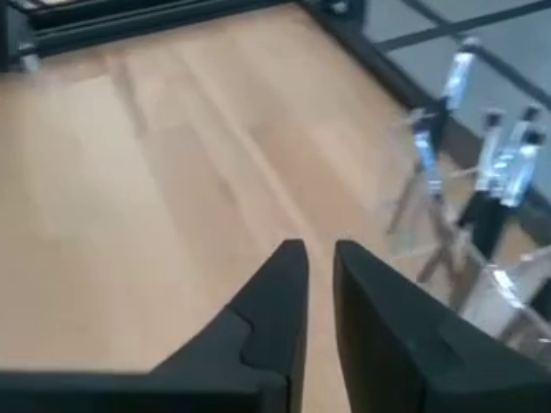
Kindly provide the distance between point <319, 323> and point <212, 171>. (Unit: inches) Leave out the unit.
6.8
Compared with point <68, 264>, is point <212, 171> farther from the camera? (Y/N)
Y
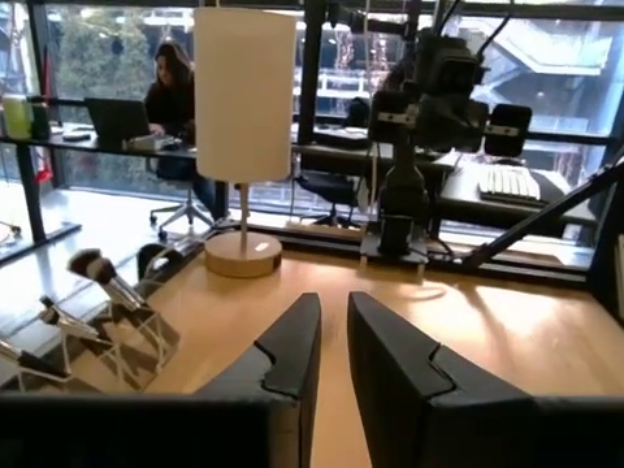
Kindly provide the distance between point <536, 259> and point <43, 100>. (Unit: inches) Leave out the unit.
92.0
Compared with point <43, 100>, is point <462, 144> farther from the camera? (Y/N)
N
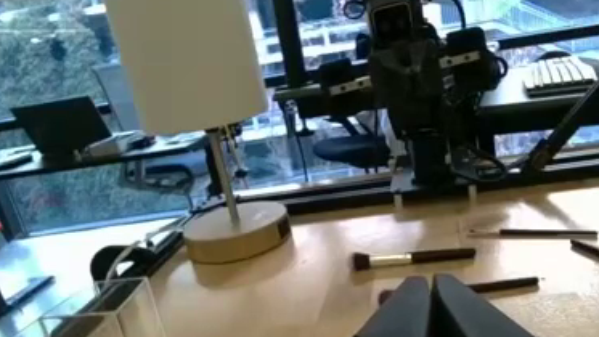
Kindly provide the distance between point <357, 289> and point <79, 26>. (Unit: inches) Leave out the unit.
123.9
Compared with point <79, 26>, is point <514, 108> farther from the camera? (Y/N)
N
